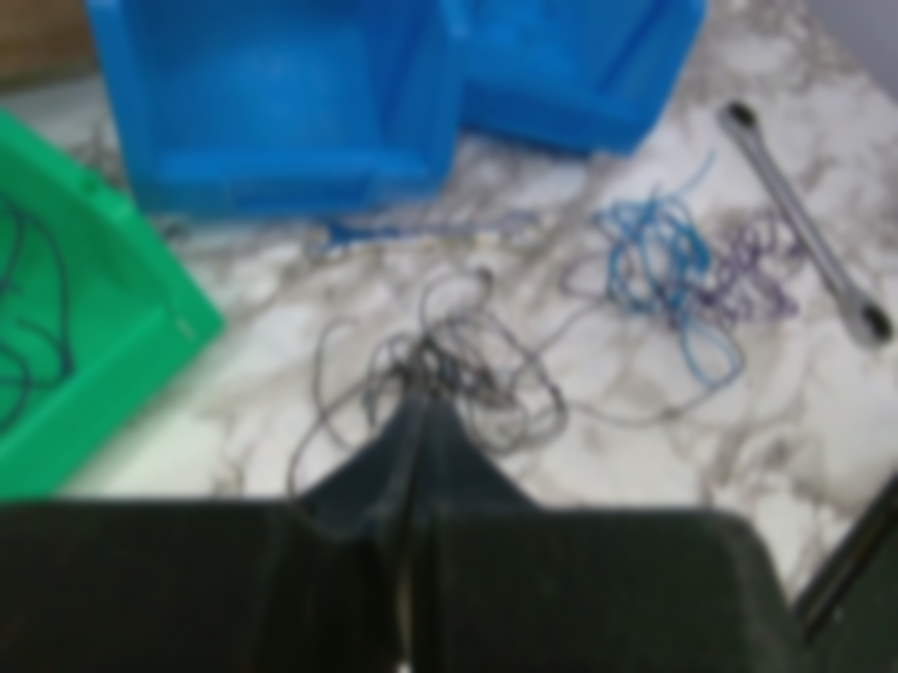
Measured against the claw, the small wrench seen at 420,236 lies left.
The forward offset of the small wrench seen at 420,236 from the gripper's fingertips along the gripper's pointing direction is 17.8 cm.
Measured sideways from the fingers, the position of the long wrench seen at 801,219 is 28.6 cm to the right.
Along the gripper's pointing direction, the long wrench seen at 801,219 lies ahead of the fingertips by 27.4 cm.
